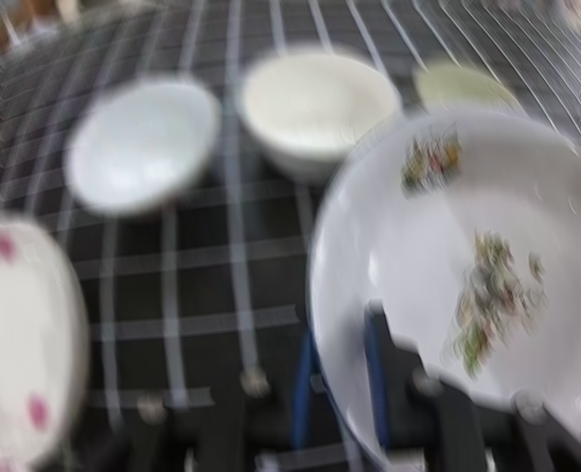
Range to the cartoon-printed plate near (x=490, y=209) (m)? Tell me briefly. Close to 0.146 meters.
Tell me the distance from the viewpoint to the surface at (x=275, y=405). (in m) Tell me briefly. Approximately 0.074 meters.
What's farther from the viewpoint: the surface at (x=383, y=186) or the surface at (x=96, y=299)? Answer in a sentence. The surface at (x=96, y=299), it's more distant.
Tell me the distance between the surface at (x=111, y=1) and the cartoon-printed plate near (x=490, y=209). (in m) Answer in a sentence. The distance is about 1.822 meters.
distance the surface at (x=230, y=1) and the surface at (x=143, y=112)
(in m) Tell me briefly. Straight line: 0.260 meters.
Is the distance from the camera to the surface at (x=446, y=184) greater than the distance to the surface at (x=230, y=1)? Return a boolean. false
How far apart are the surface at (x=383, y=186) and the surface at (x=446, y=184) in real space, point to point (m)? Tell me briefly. Best guess: 0.036 meters.
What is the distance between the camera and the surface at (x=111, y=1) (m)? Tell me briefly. Depth: 1.191 meters.
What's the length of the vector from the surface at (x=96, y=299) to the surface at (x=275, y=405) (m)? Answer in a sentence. It comes to 0.200 meters.
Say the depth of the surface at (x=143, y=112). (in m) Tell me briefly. Maybe 0.239 meters.
